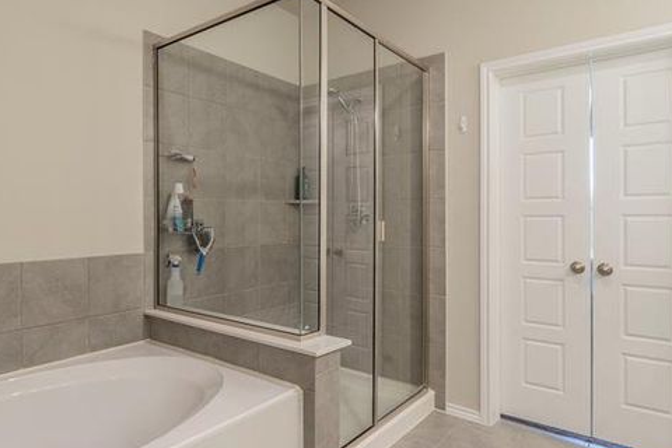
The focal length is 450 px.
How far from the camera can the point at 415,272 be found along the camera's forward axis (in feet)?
8.87

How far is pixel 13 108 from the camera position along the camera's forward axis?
65.8 inches

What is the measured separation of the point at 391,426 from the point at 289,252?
1.03m

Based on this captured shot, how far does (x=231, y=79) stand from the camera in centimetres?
246

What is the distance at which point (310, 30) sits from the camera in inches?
76.8

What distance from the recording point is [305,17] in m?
1.96

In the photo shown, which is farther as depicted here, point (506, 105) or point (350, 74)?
point (506, 105)

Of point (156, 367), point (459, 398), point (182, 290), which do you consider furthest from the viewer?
point (459, 398)

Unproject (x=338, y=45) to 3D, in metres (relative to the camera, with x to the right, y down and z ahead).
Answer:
(-0.01, -0.81, 2.08)

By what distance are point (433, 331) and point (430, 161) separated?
39.4 inches

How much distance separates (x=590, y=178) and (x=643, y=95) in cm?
43

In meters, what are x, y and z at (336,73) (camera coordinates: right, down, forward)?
(-0.02, -0.68, 2.07)

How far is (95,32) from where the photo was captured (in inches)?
77.2

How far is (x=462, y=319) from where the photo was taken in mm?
2649

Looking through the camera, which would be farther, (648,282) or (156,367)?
(648,282)

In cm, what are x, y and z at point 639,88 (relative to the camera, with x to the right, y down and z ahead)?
(140, -64, 233)

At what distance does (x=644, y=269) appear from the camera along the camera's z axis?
2323mm

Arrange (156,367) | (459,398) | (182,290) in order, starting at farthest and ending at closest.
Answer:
(459,398)
(182,290)
(156,367)

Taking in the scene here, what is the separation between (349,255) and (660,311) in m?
1.46

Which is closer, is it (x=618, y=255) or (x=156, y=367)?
(x=156, y=367)

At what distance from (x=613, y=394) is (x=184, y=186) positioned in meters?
2.40

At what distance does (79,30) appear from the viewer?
1898mm

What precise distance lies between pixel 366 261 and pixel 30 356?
61.9 inches
